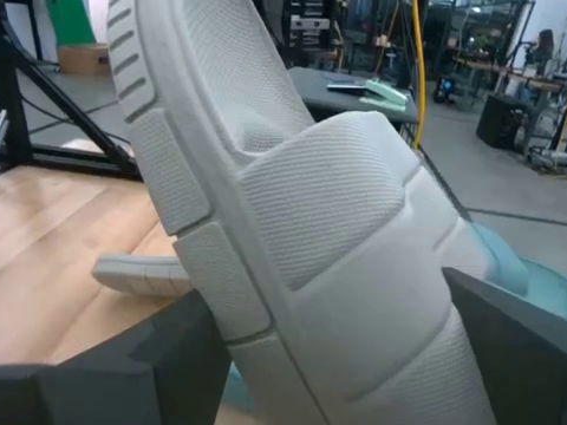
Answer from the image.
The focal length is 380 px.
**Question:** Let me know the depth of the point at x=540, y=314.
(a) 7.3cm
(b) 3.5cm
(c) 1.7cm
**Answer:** (a) 7.3cm

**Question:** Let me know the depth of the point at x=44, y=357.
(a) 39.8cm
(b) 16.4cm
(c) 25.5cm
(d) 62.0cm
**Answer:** (a) 39.8cm

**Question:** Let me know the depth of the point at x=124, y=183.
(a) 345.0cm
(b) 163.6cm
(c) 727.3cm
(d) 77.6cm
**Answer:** (d) 77.6cm

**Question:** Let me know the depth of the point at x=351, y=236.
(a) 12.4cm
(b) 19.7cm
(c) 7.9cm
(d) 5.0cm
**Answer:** (c) 7.9cm

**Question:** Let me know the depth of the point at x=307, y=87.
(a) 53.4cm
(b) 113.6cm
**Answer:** (b) 113.6cm

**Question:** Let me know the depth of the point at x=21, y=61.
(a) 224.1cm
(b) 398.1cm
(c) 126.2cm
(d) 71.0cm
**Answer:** (d) 71.0cm

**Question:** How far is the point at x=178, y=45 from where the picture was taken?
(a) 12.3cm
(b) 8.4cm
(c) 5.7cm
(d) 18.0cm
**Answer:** (b) 8.4cm

